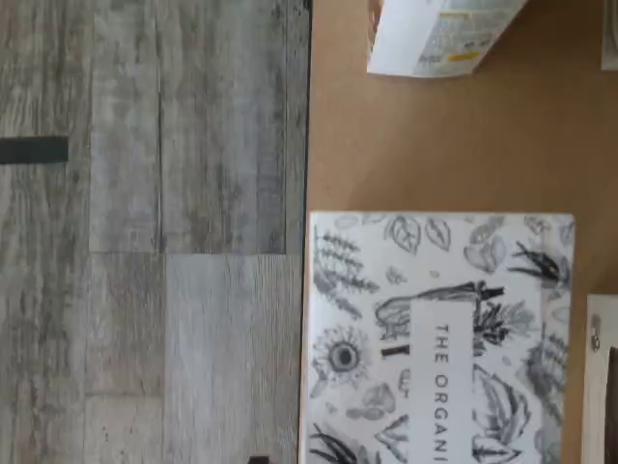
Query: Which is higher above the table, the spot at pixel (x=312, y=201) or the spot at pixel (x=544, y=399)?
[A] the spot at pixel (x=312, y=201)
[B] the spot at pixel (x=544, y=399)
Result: [B] the spot at pixel (x=544, y=399)
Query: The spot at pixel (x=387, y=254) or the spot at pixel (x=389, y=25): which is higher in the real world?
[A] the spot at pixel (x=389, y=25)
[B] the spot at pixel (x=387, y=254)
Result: [B] the spot at pixel (x=387, y=254)
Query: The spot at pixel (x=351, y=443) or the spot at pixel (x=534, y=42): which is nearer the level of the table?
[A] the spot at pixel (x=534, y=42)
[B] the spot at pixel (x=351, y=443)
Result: [A] the spot at pixel (x=534, y=42)
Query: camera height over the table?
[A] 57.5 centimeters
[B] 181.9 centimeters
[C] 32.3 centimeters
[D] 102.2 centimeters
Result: [C] 32.3 centimeters
